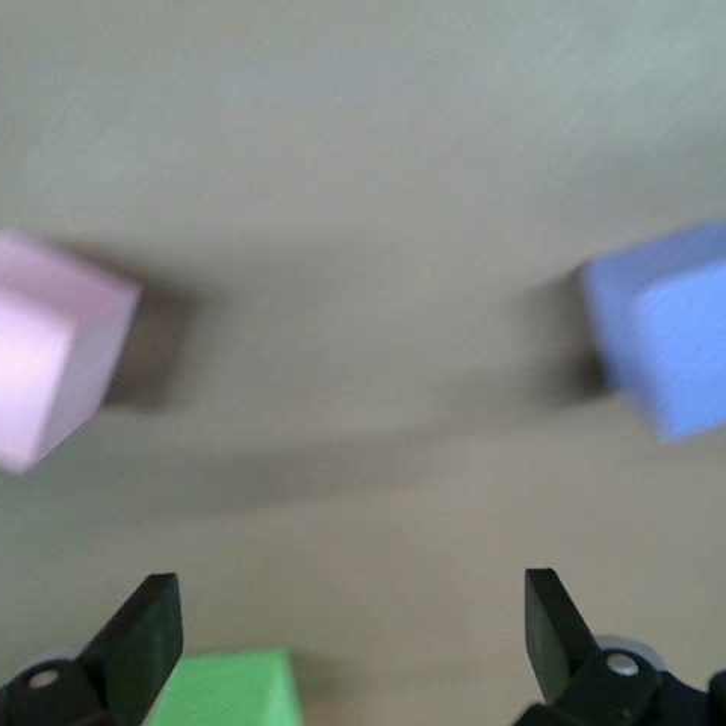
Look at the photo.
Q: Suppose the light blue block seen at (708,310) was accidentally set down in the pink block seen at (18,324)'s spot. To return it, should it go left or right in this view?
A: Right
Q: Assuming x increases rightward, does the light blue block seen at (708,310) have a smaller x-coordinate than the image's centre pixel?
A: No
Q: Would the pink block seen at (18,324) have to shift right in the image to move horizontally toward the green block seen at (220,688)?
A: Yes
